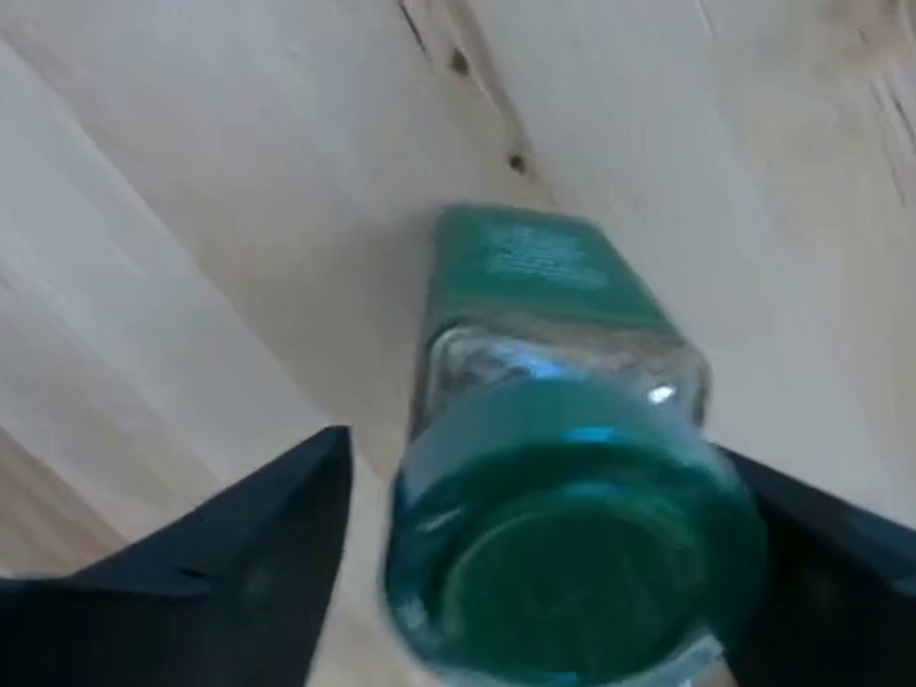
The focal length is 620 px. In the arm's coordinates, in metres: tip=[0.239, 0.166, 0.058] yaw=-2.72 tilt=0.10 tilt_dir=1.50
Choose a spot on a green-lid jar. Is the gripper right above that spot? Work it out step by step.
Green-lid jar: pixel (562, 516)
Where the gripper would land: (510, 449)
Error right in the picture ≈ 0.004 m
Error up in the picture ≈ 0.019 m (as if seen from straight overhead; perspective puts the point's pixel below the landing spot)
Picture right, in the arm's axes = (cos(yaw), sin(yaw)) = (cos(-2.72), sin(-2.72)) = (-0.912, -0.409)
Picture up, in the arm's axes = (-sin(yaw), cos(yaw)) = (0.409, -0.912)
Move = error right * picture right + error up * picture up = 0.004 * (-0.912, -0.409) + 0.019 * (0.409, -0.912) = (0.004, -0.019) m
New position = tip + move = (0.239, 0.166) + (0.004, -0.019) = (0.243, 0.147) m
Distance to move = sqrt(0.004^2 + (-0.019)^2) = 0.019 m
Lined up (within 0.02 m)? 0.019 < 0.02, so yes
